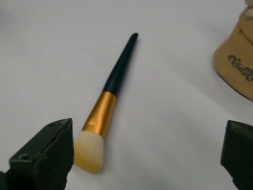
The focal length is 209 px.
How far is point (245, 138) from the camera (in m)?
0.08
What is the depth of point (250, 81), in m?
0.20
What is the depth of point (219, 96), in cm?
21.7
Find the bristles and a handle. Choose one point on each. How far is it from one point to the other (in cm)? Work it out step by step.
Bristles: at (88, 153), depth ≈ 17.8 cm
Handle: at (120, 64), depth ≈ 23.2 cm
Gap across the image ≈ 9.2 cm
Depth gap = 23.2 - 17.8 = 5.4 cm
Straight-line distance = sqrt(gap across the image^2 + depth gap^2) = sqrt(9.2^2 + 5.4^2) = 10.7 cm
